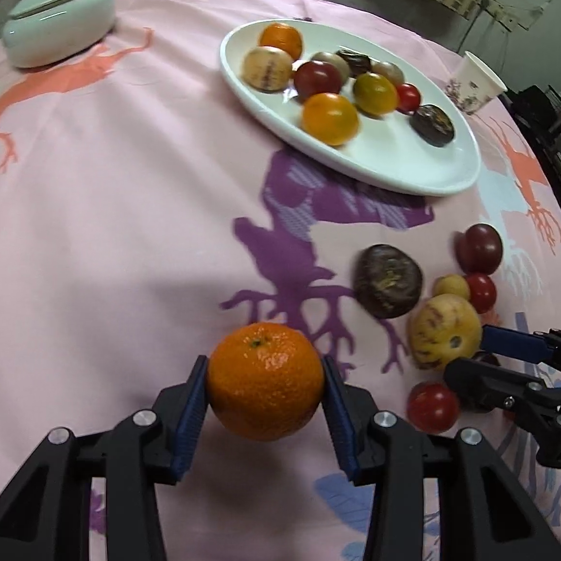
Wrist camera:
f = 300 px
<question>Q: distance between the pink printed cloth seen at (x=84, y=219) and the white oval plate seen at (x=389, y=156)? A rough figure will do.</question>
<answer>227 mm</answer>
<question>Wider than 90 mm? I mean the orange seen at (x=264, y=373). Answer yes or no.</question>
<answer>No</answer>
<question>depth from camera for the pink printed cloth seen at (x=84, y=219)
A rough figure will do.</question>
<answer>148 mm</answer>
